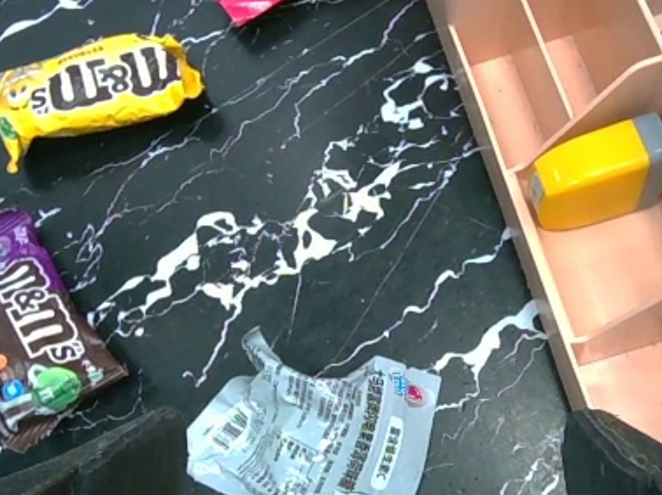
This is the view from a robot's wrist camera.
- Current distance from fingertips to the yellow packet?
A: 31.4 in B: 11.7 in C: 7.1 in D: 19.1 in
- B: 11.7 in
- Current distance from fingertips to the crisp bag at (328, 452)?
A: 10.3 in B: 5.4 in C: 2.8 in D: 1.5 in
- B: 5.4 in
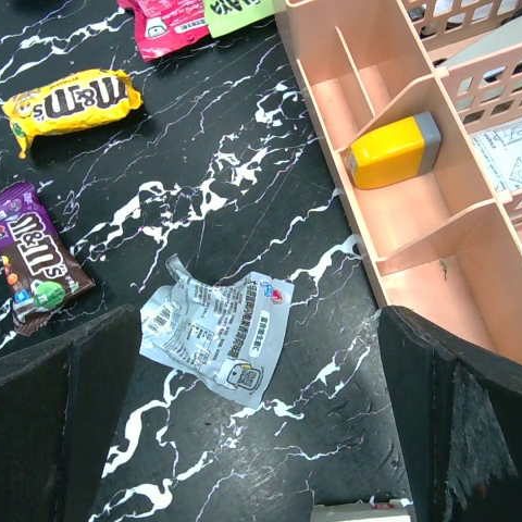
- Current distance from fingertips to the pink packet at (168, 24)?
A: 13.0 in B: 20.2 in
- A: 13.0 in
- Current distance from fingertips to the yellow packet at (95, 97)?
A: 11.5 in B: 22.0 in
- A: 11.5 in
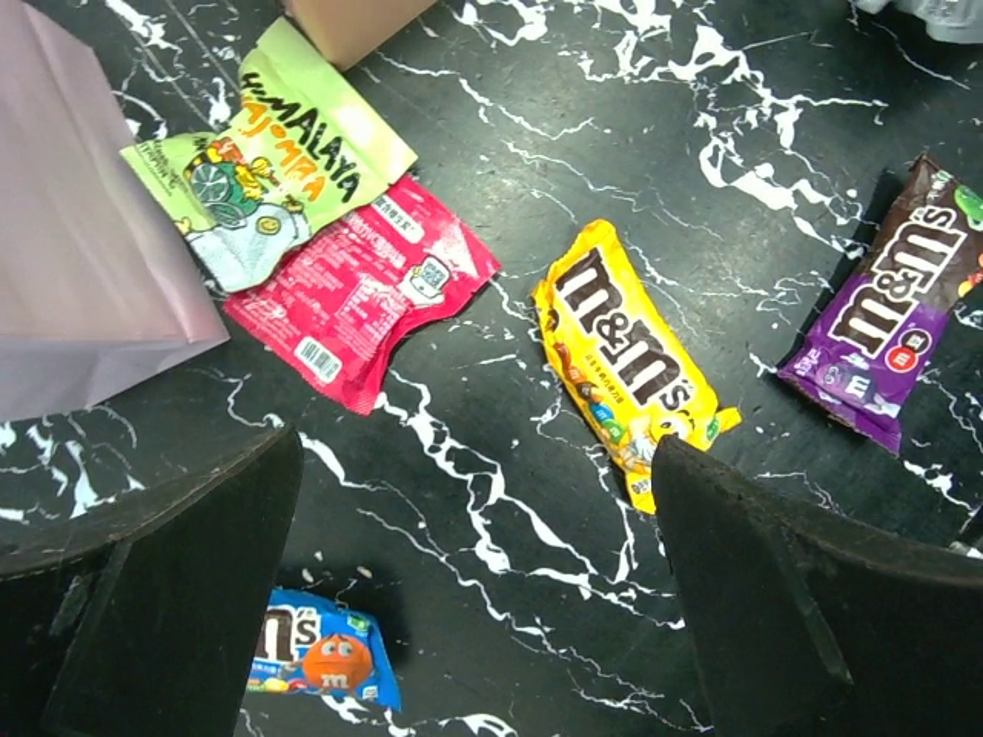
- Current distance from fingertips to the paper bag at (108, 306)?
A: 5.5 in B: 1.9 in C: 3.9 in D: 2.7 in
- A: 5.5 in
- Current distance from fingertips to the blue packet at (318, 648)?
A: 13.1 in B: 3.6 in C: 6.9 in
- C: 6.9 in
